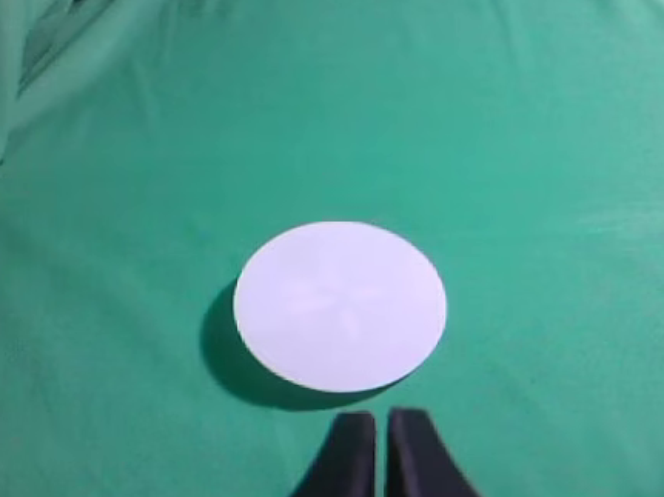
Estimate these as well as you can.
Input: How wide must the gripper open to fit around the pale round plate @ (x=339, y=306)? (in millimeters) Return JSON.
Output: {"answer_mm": 118}
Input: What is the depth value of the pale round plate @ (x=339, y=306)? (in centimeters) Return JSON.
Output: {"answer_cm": 42.2}
